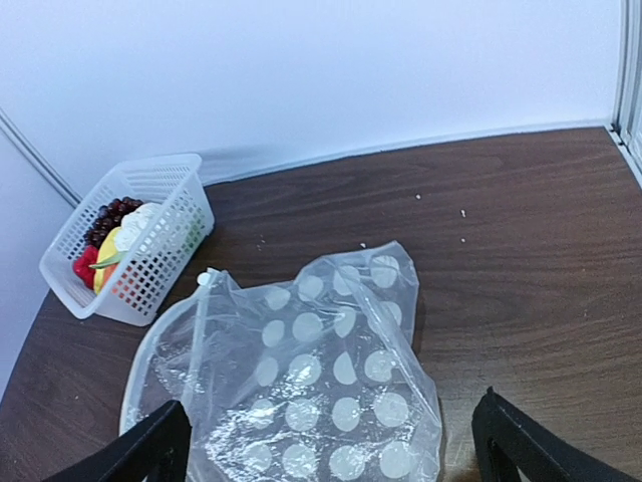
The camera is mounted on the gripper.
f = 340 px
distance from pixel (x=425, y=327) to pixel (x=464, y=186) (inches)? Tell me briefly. The actual distance between pixel (x=425, y=327) and pixel (x=464, y=186) is close to 6.8 in.
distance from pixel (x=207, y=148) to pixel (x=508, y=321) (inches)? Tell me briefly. The actual distance between pixel (x=207, y=148) and pixel (x=508, y=321) is close to 20.5 in.
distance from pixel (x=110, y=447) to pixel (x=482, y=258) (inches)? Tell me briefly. The actual distance between pixel (x=110, y=447) and pixel (x=482, y=258) is close to 12.2 in.
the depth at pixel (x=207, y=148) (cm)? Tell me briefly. From the viewpoint of this photo, pixel (x=207, y=148) is 55.4 cm away.
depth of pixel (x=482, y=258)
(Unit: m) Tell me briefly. The camera sees pixel (x=482, y=258) at a depth of 0.297 m.
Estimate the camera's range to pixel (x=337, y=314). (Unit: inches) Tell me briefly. Pixel (x=337, y=314) appears at a camera distance of 12.2 in.
